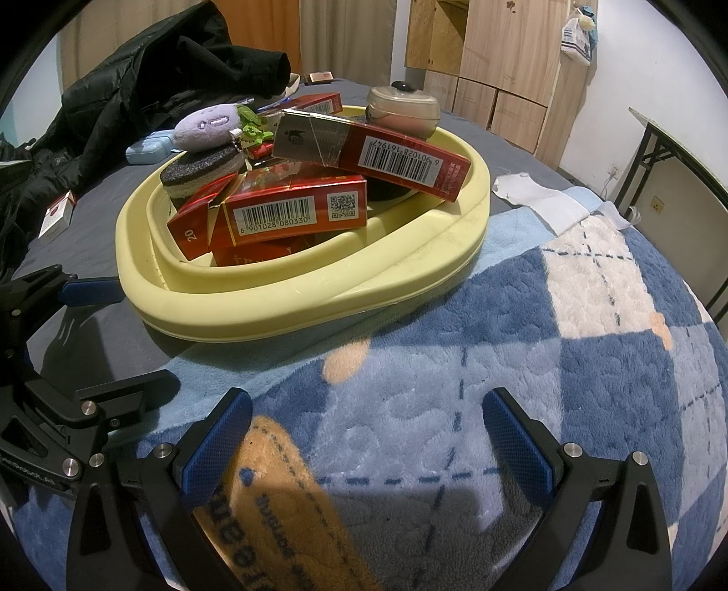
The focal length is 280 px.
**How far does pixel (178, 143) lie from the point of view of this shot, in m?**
0.14 metres

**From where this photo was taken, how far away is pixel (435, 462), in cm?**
10 centimetres

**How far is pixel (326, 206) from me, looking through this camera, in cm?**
13 centimetres

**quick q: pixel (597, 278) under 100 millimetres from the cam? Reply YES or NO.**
NO

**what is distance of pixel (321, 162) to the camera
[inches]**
5 inches

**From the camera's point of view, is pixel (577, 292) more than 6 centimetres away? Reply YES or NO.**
YES

